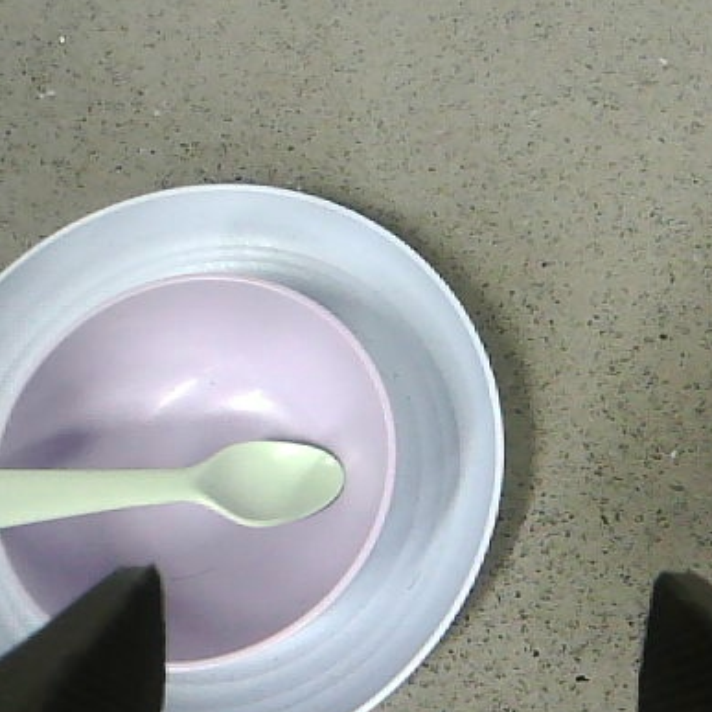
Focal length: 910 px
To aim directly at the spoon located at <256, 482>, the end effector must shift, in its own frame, down.
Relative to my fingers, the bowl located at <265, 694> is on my left.
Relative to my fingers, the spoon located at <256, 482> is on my left.
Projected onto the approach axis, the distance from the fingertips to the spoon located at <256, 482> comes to 20.0 cm.
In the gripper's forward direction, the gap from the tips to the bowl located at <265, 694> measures 15.9 cm.
